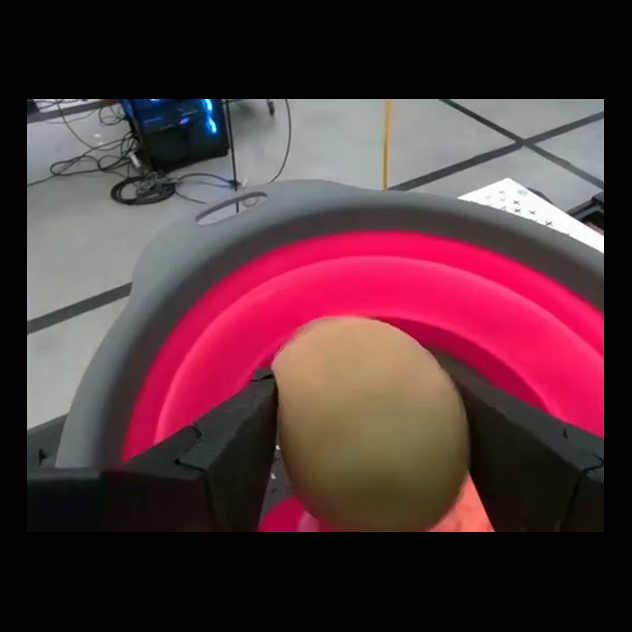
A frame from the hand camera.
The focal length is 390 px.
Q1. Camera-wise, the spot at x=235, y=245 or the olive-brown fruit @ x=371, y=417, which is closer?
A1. the olive-brown fruit @ x=371, y=417

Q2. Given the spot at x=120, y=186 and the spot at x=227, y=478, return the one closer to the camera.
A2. the spot at x=227, y=478

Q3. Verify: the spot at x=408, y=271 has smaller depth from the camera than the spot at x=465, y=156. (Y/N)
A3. Y

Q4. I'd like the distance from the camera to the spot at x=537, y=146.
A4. roughly 229.5 cm

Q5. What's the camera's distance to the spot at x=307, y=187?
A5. roughly 17.8 cm

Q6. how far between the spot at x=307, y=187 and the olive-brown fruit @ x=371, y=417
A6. roughly 12.3 cm

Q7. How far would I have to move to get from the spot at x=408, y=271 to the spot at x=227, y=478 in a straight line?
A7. roughly 14.1 cm

